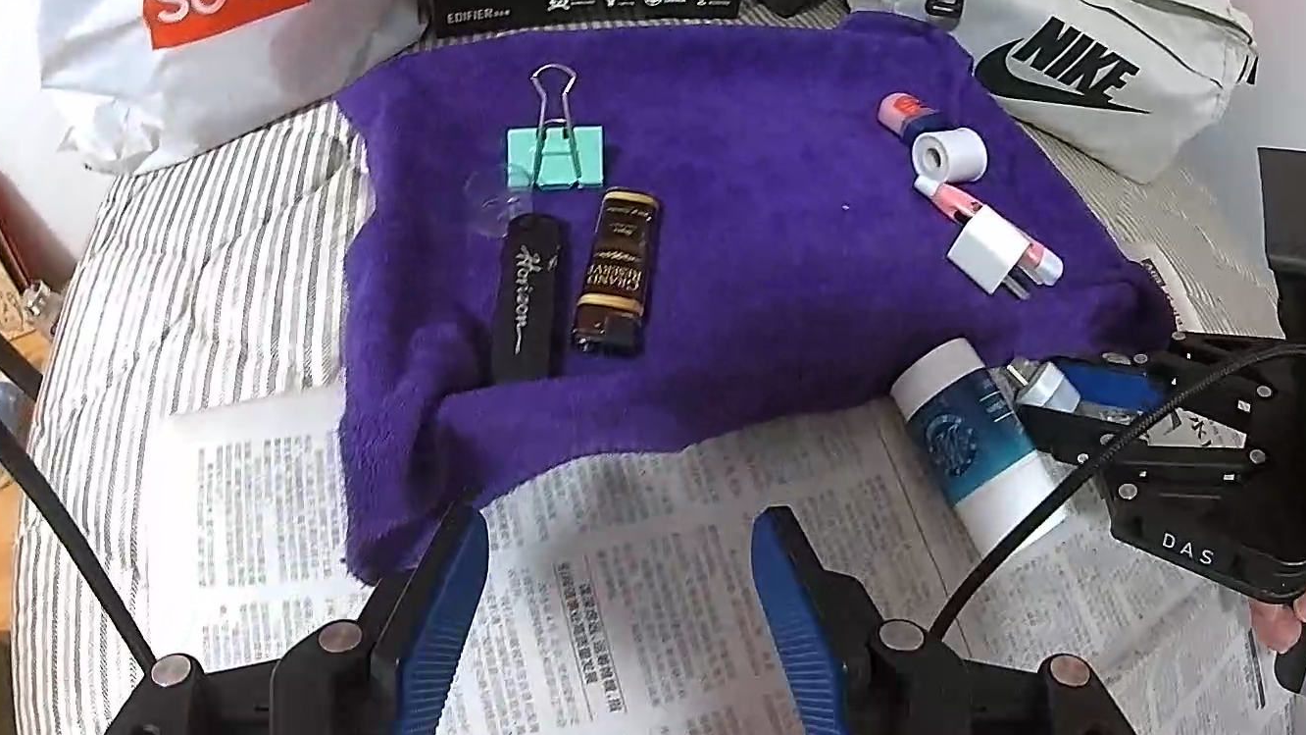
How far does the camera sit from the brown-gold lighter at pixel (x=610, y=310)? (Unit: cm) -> about 20.6 centimeters
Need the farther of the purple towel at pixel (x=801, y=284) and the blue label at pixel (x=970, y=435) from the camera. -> the purple towel
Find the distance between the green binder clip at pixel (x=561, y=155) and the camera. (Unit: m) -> about 0.246 meters
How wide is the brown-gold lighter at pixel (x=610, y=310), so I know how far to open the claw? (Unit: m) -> about 0.023 meters
